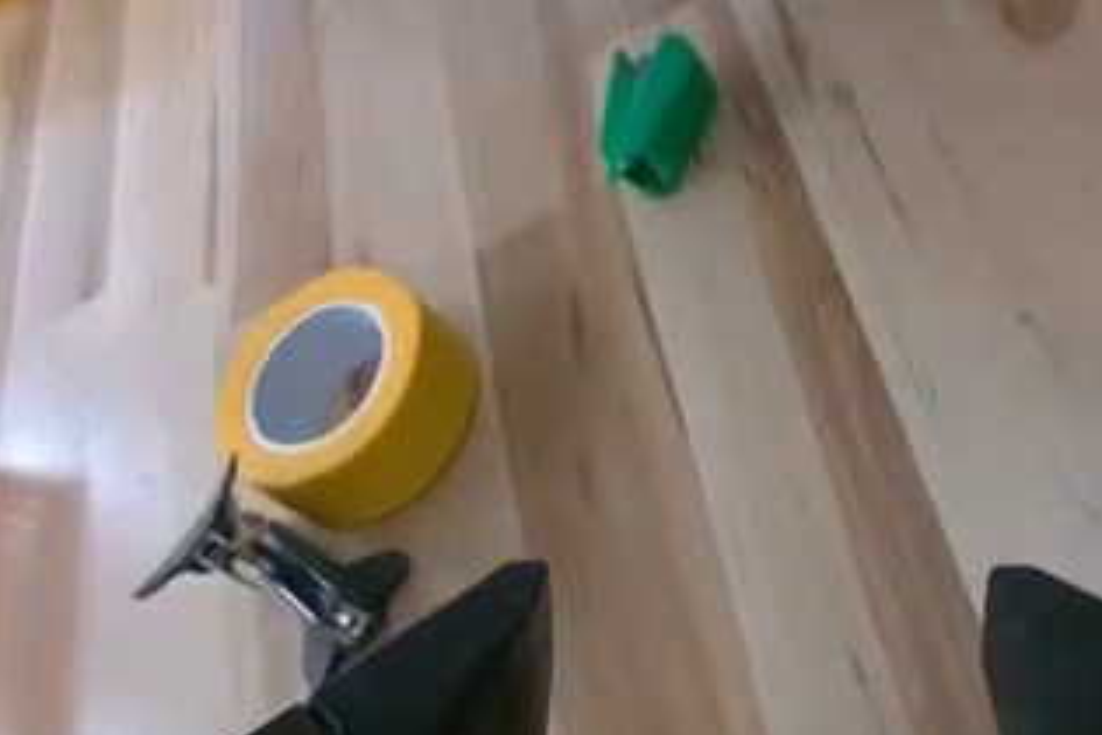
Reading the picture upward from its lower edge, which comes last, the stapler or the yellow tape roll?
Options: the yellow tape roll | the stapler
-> the stapler
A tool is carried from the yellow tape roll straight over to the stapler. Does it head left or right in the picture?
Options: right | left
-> right
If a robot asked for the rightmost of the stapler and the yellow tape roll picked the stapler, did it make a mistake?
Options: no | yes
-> no
